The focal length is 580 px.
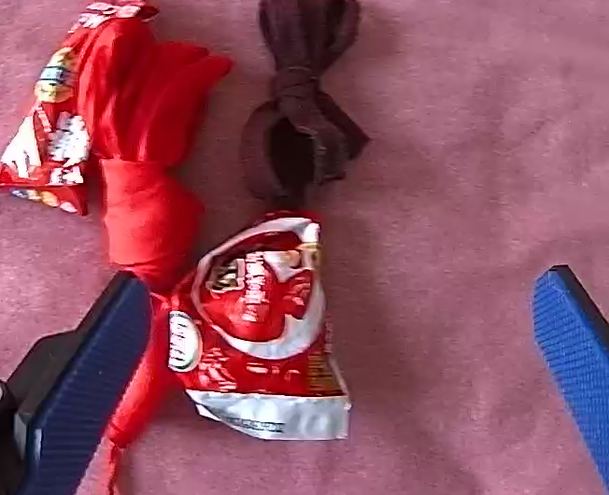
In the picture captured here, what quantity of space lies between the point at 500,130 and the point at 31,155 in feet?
0.758

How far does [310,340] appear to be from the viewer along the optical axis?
0.725 ft

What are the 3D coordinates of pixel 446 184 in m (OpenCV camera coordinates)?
(0.070, -0.030, 0.279)

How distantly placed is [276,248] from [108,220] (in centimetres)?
6.7

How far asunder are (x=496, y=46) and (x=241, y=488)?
26.3 cm

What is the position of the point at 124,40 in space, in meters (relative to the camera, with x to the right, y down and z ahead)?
(-0.069, -0.075, 0.199)

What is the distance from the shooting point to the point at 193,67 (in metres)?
0.225

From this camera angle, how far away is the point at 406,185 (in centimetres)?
27.2

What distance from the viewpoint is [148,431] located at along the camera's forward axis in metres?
0.230

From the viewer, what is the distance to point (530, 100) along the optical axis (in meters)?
0.298

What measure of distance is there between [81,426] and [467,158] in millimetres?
241

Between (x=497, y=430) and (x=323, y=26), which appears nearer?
(x=323, y=26)

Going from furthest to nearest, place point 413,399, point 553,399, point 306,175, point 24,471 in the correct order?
point 553,399 → point 413,399 → point 306,175 → point 24,471

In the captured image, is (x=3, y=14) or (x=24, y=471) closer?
(x=24, y=471)

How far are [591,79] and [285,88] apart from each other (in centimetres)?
20.3

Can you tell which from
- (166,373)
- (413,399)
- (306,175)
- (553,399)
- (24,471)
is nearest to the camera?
(24,471)

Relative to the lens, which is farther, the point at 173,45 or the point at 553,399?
the point at 553,399

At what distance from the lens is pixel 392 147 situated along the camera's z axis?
271mm

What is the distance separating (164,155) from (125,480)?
0.139 meters

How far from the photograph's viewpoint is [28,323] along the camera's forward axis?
0.221 m

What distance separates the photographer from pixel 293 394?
0.215m

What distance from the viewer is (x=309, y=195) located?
25.6 centimetres

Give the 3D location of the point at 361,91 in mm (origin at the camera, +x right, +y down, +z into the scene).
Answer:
(28, -74, 268)
